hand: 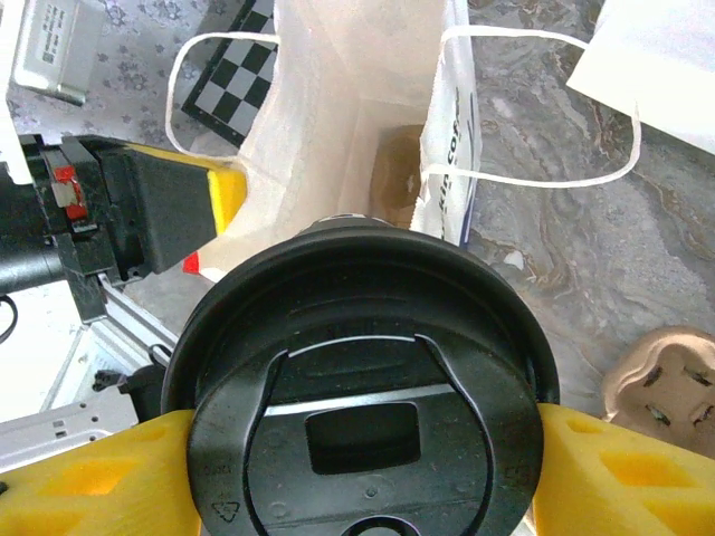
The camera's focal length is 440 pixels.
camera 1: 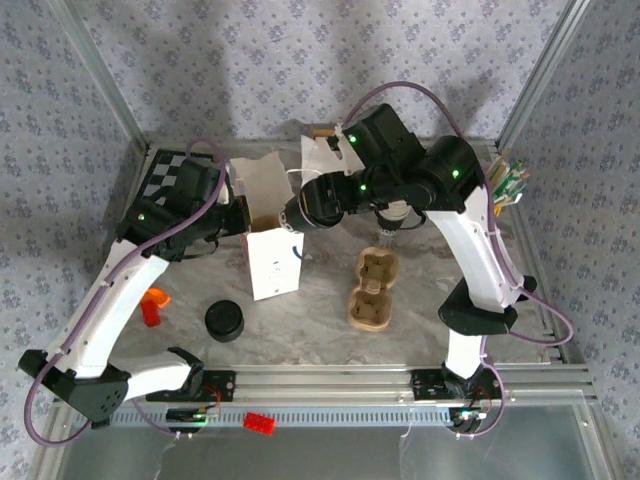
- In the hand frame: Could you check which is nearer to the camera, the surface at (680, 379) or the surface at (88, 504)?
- The surface at (88, 504).
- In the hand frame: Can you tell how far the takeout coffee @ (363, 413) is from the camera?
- Around 3.1 inches.
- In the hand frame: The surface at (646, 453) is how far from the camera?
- Around 2.8 inches.
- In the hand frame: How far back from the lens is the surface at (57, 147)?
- Around 7.4 inches.
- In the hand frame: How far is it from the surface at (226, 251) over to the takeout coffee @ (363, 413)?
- Around 7.5 inches.
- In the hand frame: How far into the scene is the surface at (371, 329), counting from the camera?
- Around 2.9 inches.
